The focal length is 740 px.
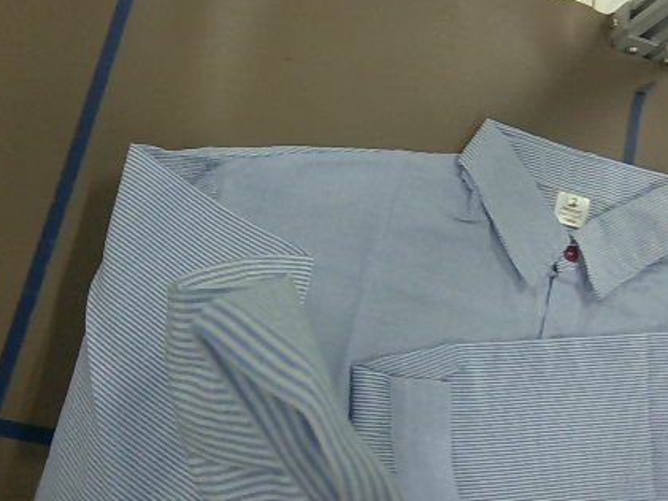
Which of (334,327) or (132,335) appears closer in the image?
(132,335)

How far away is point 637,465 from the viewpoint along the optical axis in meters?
0.528

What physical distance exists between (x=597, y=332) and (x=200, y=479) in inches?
15.13

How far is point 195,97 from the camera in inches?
19.82

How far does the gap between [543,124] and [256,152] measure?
0.733 ft

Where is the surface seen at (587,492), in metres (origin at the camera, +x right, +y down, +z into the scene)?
(0.175, 0.167, 0.515)

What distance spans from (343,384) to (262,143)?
6.81 inches

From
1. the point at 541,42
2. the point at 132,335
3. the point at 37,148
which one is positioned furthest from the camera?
the point at 541,42

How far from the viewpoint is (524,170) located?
0.547 meters

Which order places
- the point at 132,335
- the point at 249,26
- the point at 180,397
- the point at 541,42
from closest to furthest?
the point at 180,397 < the point at 132,335 < the point at 249,26 < the point at 541,42

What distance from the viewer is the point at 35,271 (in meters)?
0.459

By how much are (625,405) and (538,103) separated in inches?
9.14

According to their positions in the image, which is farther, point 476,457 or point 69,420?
point 476,457

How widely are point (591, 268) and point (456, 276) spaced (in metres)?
0.103

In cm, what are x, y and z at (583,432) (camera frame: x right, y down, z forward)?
(17.5, 12.7, 52.3)

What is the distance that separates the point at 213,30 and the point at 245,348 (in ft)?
1.217

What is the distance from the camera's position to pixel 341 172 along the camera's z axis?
518mm

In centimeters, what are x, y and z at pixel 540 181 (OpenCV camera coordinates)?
(15.5, -5.2, 55.2)

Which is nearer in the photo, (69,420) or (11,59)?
(69,420)

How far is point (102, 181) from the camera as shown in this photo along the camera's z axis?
478 millimetres

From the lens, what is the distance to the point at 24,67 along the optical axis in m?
0.480

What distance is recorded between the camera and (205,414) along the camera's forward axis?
22.7cm

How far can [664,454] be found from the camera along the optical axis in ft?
1.750
